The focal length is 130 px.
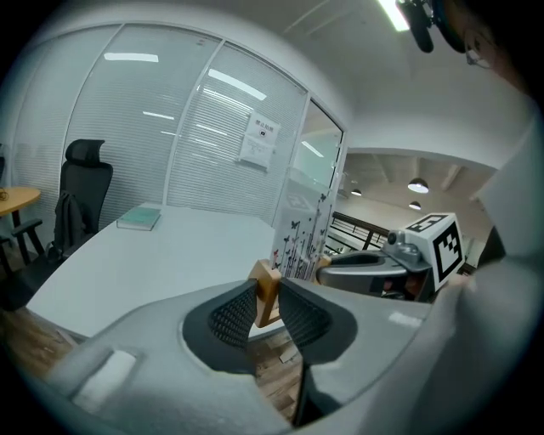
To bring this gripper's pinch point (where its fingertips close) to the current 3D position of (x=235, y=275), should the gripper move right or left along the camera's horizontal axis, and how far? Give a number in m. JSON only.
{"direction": "left", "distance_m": 0.128}

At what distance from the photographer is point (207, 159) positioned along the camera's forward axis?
37.89 inches

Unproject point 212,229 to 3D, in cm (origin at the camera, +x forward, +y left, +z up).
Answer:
(70.4, 33.8, -8.5)

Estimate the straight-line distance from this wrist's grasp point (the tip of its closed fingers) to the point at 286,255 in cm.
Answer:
1.9

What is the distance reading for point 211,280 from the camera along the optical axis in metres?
0.347

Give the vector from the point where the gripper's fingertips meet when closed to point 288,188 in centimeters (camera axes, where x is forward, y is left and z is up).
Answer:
(-0.3, -0.7, 7.6)

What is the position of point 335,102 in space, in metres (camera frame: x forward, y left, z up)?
(1.484, -1.011, 1.762)

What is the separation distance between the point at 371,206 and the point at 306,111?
18.037ft

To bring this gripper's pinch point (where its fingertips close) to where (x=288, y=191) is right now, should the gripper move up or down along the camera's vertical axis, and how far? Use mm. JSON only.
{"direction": "up", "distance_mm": 74}

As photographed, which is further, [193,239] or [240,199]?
[240,199]

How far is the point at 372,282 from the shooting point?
104 millimetres

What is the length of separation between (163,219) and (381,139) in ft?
9.064

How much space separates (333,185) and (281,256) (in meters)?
2.132

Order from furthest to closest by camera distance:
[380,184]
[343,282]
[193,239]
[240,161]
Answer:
[380,184] > [240,161] > [193,239] > [343,282]

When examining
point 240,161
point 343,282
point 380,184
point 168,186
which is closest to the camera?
point 343,282

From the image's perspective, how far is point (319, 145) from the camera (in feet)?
5.442

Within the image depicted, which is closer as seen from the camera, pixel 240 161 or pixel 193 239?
pixel 193 239

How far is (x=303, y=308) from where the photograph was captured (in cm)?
7.5

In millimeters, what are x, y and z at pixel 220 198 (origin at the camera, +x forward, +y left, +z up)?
(1108, 449, 152)

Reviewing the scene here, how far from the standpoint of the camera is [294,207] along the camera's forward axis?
114 mm

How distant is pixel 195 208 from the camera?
3.338ft

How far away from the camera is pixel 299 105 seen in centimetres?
123.3

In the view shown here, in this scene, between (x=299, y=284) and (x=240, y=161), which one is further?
(x=240, y=161)

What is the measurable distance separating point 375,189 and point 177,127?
255.66 inches

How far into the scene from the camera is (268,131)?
114.5 centimetres

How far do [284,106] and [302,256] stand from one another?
160.4 cm

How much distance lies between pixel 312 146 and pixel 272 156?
732mm
